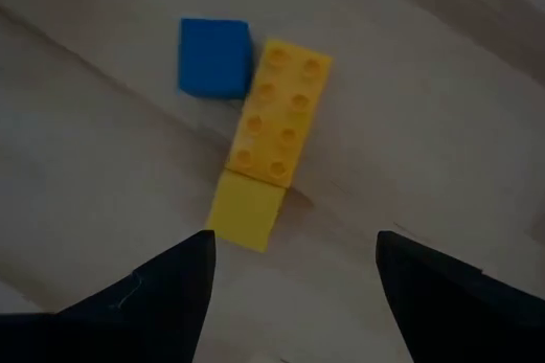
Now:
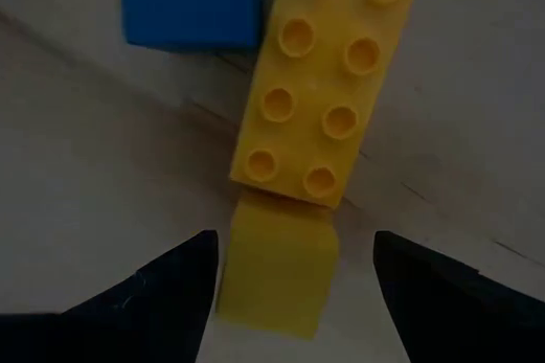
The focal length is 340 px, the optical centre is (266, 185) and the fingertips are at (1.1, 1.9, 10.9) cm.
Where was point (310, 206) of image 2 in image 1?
[271, 186]
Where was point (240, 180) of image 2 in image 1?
[231, 167]
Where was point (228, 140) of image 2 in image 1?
[226, 150]
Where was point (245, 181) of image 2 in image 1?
[235, 168]
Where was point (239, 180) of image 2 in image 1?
[231, 167]
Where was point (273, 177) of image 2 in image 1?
[251, 165]
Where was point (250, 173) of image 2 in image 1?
[238, 162]
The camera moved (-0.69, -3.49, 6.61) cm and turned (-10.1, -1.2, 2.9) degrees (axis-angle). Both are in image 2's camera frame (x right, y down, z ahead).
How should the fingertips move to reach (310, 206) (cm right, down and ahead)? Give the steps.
Same point in image 1: (271, 186)
Lens distortion: small
Without the rotation = (271, 186) rotated by (10.1, 1.2, -2.9) degrees = (277, 125)
Shift in y = 125 - 206 = -81 px
Pixels from centre = 125 - 185 = -60 px
Depth = (focal length * move down - pixels from centre * move ahead) / shift = (340 * (-3.49) - (-60) * 6.61) / (-81) = (-1186.6 - (-396.6)) / (-81) = -790 / (-81) = 9.8 cm
Right of the camera = (x - centre x) * depth / focal length = (310 - 266) * 9.8 / 340 = 1.3 cm
Down from the camera = (y - centre y) * depth / focal length = (206 - 185) * 9.8 / 340 = 0.6 cm
Offset = (right, down, depth) - fingertips = (1.3, 0.6, 9.8) - (1.1, 1.9, 10.9) = (0.2, -1.3, -1.1) cm
Between the fingers? maybe
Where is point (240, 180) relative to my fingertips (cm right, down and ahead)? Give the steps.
Same point in image 1: (231, 167)
Lens distortion: small
Without the rotation = (231, 167) rotated by (10.1, 1.2, -2.9) degrees = (235, 107)
Shift in y = 107 - 180 = -73 px
Pixels from centre = 107 - 185 = -78 px
Depth = (focal length * move down - pixels from centre * move ahead) / shift = (340 * (-3.49) - (-78) * 6.61) / (-73) = (-1186.6 - (-515.58)) / (-73) = -671.02 / (-73) = 9.2 cm
Right of the camera = (x - centre x) * depth / focal length = (240 - 266) * 9.2 / 340 = -0.7 cm
Down from the camera = (y - centre y) * depth / focal length = (180 - 185) * 9.2 / 340 = -0.1 cm
Offset = (right, down, depth) - fingertips = (-0.7, -0.1, 9.2) - (1.1, 1.9, 10.9) = (-1.8, -2.0, -1.7) cm
Between the fingers? no
